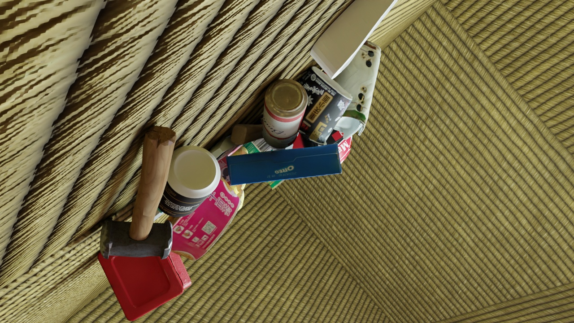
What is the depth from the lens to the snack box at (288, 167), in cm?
81.3
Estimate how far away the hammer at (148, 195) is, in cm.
49.6
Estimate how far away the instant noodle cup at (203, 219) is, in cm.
73.1
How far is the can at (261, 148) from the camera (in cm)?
106.3
